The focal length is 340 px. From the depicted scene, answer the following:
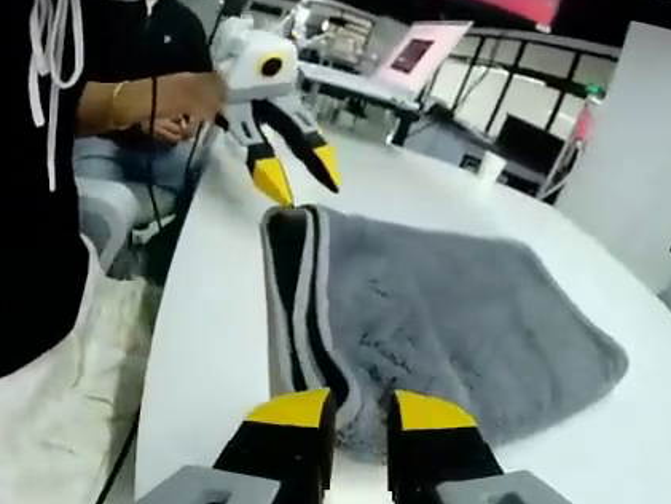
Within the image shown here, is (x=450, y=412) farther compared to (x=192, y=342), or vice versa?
(x=192, y=342)

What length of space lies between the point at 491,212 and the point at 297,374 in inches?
23.32

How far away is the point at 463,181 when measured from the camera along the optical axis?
80.0 centimetres

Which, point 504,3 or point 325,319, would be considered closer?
point 325,319

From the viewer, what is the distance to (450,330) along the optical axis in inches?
9.41

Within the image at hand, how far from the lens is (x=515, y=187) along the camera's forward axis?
248.1cm

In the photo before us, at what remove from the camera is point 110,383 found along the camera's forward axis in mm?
266

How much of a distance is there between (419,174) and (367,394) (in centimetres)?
59.5

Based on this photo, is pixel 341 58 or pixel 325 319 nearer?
pixel 325 319

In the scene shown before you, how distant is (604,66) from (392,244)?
154.53 inches

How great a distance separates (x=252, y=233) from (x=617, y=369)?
38.3cm

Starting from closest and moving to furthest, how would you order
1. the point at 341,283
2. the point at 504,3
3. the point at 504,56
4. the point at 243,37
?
the point at 341,283
the point at 243,37
the point at 504,3
the point at 504,56

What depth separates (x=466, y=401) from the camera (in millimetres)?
184

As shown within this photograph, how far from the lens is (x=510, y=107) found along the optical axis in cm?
359.8

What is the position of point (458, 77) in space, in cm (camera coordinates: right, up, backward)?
(192.8, 276.0, -457.7)

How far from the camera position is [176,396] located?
0.477 feet

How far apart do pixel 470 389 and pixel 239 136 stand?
282 millimetres

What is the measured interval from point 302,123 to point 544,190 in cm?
274.8

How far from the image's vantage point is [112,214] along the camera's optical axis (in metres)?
0.392

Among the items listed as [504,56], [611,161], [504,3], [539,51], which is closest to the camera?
[504,3]

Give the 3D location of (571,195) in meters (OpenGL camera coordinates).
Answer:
(1.908, 0.444, -2.226)

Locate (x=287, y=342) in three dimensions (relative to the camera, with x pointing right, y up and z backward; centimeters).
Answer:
(-2.9, -5.4, -19.6)

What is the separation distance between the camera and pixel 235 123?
29.7 cm
